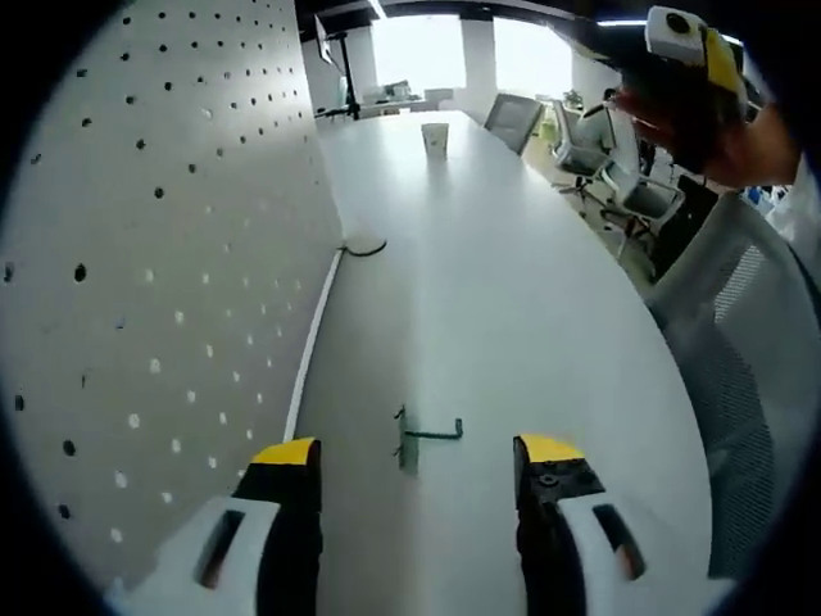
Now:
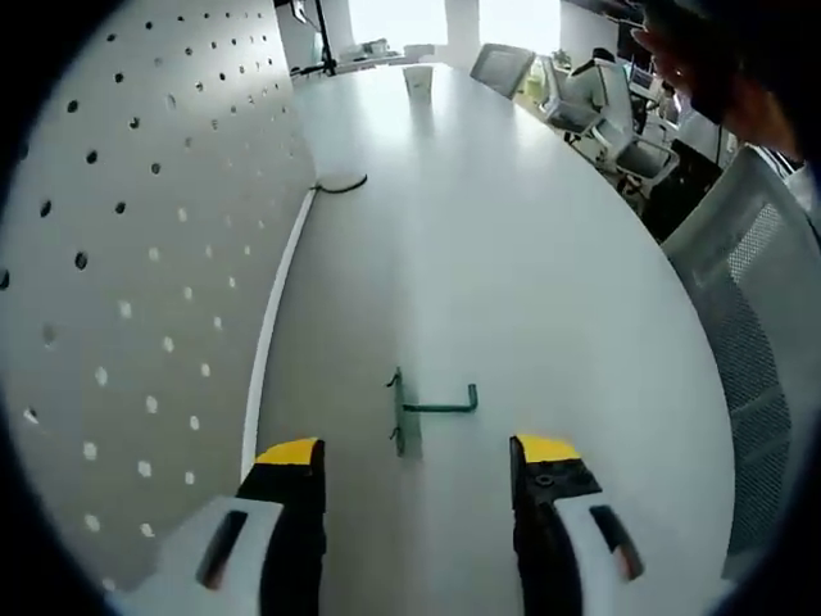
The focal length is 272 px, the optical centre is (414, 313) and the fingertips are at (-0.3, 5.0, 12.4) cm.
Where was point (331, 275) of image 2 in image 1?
[355, 330]
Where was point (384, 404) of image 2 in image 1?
[390, 429]
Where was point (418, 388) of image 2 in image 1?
[420, 418]
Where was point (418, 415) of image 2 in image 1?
[418, 439]
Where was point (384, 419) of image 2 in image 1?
[391, 441]
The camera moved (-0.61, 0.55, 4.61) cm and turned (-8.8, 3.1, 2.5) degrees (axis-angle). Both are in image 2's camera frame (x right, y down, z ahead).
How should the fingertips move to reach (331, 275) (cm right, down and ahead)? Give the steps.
In image 1: (355, 330)
Lens distortion: too large to triangulate
Depth by eye ≈ 18.7 cm
Right of the camera ≈ -6.0 cm
Down from the camera ≈ -2.8 cm
Offset = (right, down, depth) - fingertips = (-6.0, -2.8, 18.7) - (-0.3, 5.0, 12.4) = (-5.7, -7.8, 6.3) cm
Between the fingers? no
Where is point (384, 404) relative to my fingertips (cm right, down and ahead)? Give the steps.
In image 1: (390, 429)
Lens distortion: too large to triangulate
Depth by eye ≈ 13.5 cm
Right of the camera ≈ -1.6 cm
Down from the camera ≈ 4.7 cm
Offset = (right, down, depth) - fingertips = (-1.6, 4.7, 13.5) - (-0.3, 5.0, 12.4) = (-1.3, -0.3, 1.1) cm
Between the fingers? maybe
